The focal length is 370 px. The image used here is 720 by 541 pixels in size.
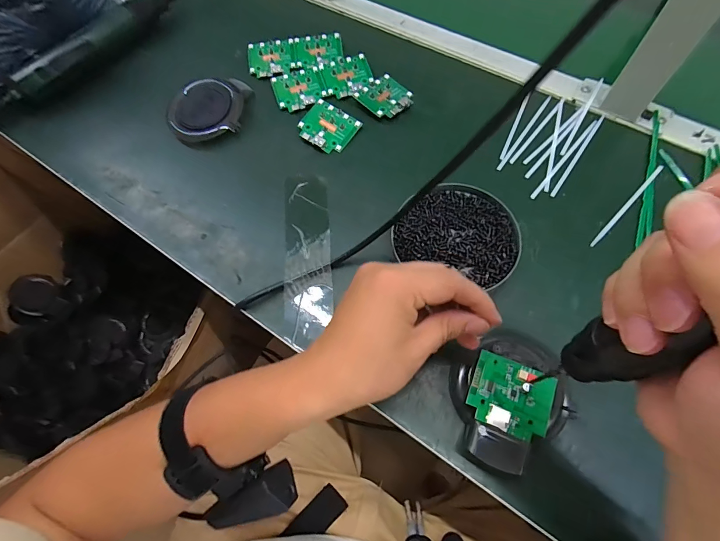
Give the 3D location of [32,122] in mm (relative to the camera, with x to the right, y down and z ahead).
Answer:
(-391, -176, 443)

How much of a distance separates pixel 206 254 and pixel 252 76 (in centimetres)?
24.5

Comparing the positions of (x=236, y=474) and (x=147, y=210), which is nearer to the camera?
(x=236, y=474)

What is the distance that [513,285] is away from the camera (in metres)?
0.335

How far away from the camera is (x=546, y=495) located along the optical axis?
0.274 meters

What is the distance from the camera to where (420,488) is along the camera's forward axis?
0.871 meters

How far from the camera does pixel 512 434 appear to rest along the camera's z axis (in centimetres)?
27.0

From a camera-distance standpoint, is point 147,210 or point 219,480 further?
point 147,210

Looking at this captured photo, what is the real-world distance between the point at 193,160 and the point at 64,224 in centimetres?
54.2

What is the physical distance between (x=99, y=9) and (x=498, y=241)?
1.870 feet

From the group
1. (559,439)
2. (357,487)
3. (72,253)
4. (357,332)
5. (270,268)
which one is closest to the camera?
(357,332)

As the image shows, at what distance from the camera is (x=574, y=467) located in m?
0.278

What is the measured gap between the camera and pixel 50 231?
2.584 feet

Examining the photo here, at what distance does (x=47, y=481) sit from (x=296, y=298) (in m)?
0.219

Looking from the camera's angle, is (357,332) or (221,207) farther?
(221,207)

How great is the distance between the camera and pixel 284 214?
1.231 feet

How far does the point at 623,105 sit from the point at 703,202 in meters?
0.371

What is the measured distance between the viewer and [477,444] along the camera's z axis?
0.267 meters

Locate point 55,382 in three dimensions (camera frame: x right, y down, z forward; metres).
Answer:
(-0.636, 0.233, 0.775)

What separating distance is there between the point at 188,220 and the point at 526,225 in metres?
0.335

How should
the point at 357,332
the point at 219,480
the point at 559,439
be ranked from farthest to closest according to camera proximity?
the point at 559,439, the point at 219,480, the point at 357,332

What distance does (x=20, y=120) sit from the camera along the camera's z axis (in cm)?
44.0

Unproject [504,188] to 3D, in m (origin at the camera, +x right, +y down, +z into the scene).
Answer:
(0.146, -0.084, 0.376)
